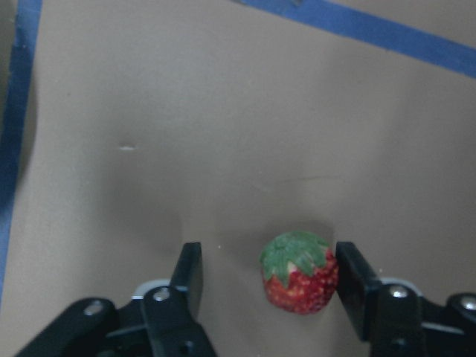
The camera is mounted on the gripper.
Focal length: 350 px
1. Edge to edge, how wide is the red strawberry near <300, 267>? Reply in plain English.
Something like 3.0 centimeters.
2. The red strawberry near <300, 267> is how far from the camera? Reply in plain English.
Approximately 13.3 centimeters.
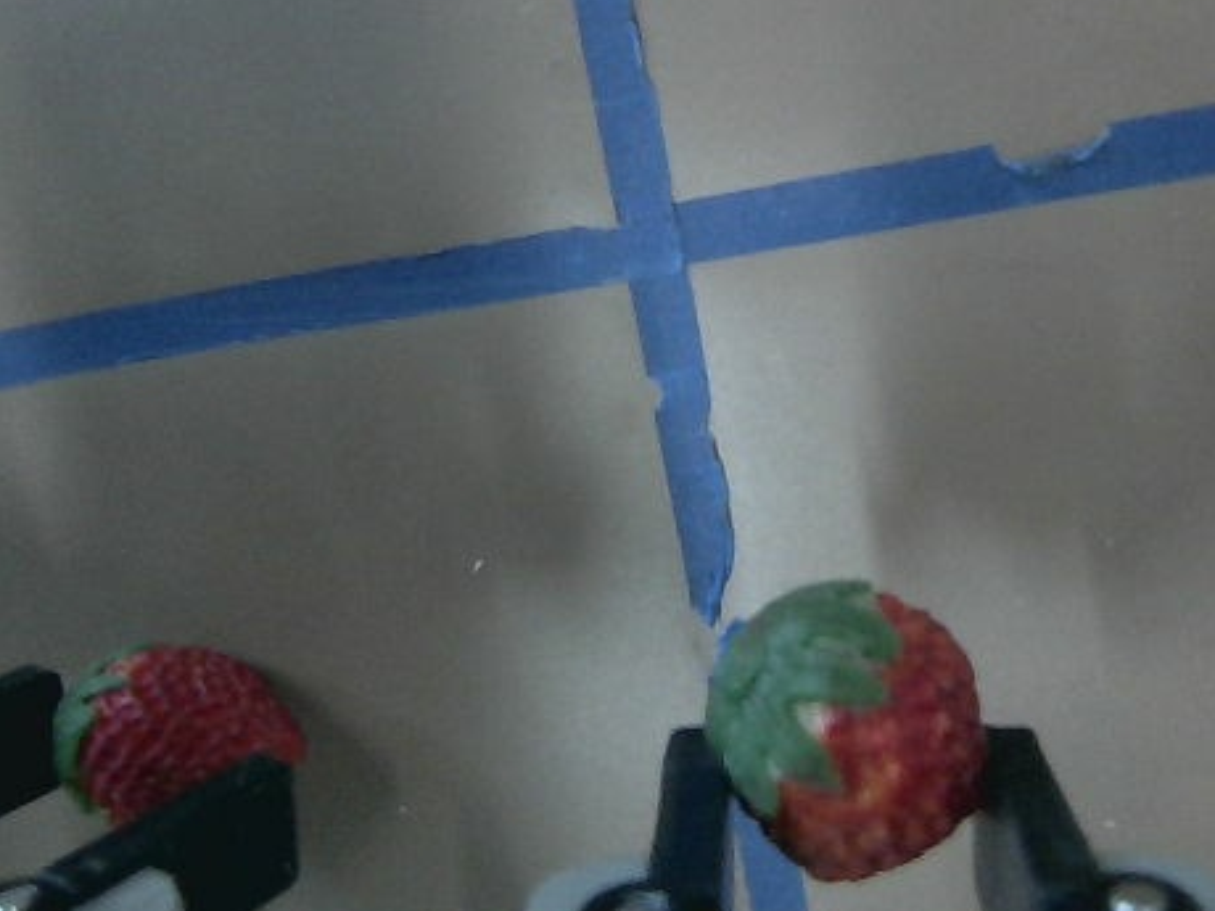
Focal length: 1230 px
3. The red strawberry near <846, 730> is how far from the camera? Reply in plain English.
Approximately 13.3 centimeters.
